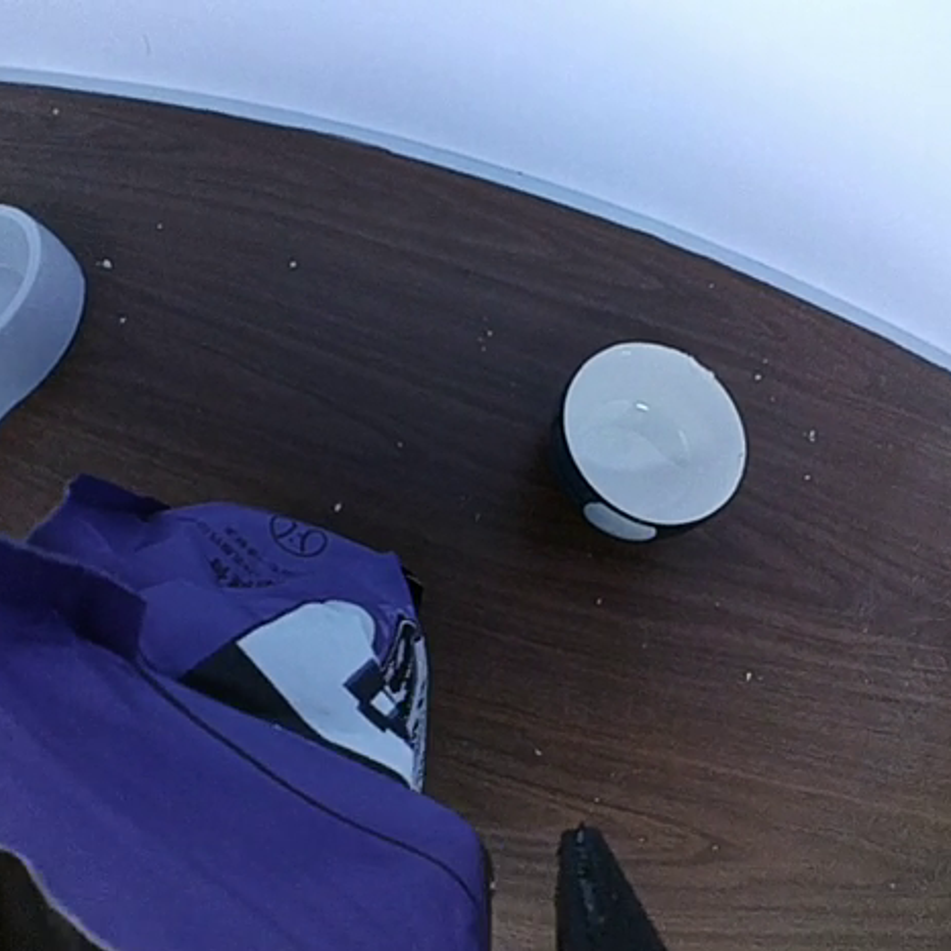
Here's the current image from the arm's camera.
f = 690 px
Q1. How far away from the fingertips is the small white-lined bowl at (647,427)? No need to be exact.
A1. 31 cm

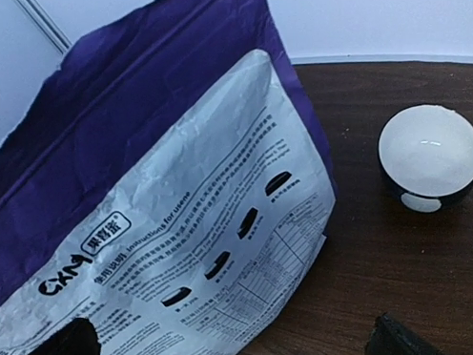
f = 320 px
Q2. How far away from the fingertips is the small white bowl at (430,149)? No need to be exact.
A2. 32 cm

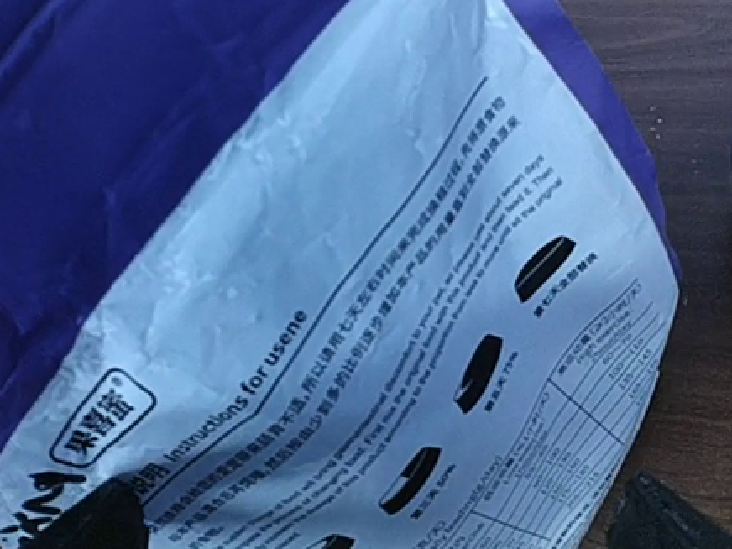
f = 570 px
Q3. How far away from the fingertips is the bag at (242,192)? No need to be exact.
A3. 6 cm

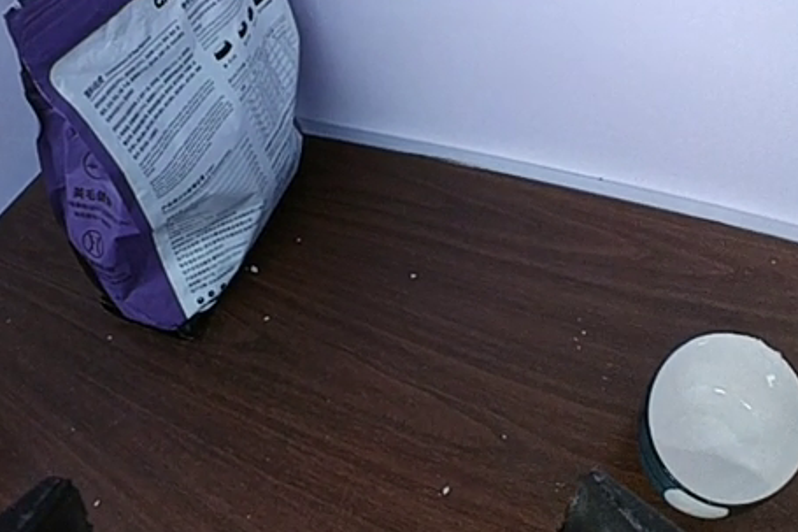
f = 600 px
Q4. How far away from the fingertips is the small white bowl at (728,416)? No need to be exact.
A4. 35 cm

